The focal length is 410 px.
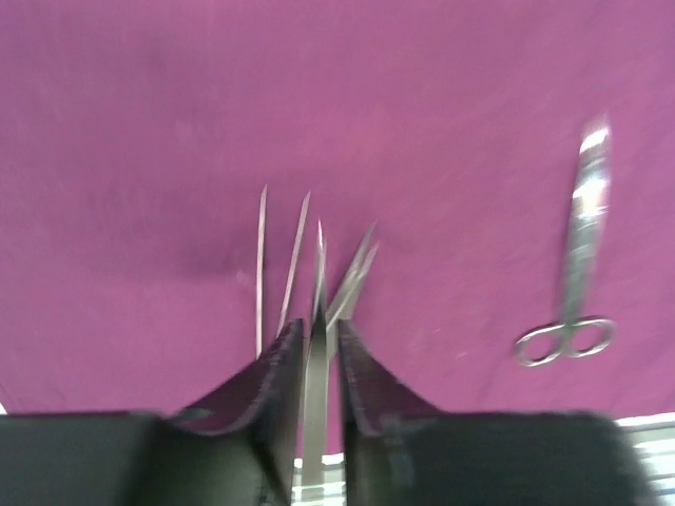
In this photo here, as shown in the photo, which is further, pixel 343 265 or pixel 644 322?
pixel 644 322

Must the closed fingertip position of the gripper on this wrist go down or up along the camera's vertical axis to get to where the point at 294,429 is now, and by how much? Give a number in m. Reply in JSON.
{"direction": "down", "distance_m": 0.021}

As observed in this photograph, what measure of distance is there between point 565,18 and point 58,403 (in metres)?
0.289

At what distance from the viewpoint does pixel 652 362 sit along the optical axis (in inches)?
9.49

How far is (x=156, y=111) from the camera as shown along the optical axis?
0.150 m

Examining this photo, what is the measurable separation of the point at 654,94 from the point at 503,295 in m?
0.105

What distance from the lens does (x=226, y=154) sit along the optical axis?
0.524 feet

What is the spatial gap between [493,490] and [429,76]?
0.494 feet

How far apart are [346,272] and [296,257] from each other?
0.079 feet

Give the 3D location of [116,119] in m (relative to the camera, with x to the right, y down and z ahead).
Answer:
(-0.084, -0.050, 0.150)

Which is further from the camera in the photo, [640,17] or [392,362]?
[392,362]

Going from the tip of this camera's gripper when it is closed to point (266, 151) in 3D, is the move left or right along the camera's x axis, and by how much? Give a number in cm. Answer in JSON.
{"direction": "left", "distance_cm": 2.2}

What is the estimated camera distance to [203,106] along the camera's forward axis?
0.494ft

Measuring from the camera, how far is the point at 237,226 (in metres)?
0.174

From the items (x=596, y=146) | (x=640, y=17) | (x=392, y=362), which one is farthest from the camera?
(x=392, y=362)

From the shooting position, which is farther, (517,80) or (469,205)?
(469,205)

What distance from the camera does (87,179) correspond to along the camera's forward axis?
159 millimetres

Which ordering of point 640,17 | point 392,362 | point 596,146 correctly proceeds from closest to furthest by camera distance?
1. point 640,17
2. point 596,146
3. point 392,362

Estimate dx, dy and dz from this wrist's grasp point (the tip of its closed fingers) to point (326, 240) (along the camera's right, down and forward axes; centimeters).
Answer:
(0.0, -3.1, 3.4)

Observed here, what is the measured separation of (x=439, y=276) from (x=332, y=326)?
0.057 meters

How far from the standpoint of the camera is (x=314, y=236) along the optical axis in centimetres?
18.0

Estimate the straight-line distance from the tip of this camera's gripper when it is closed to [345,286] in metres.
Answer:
0.047

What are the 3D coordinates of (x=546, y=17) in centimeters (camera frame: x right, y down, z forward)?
(7.3, -8.6, 14.7)

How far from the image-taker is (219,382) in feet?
0.707

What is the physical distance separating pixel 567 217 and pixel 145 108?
183mm

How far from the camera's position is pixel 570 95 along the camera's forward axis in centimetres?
16.1

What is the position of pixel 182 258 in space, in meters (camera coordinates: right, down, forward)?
(-0.071, 0.001, 0.179)
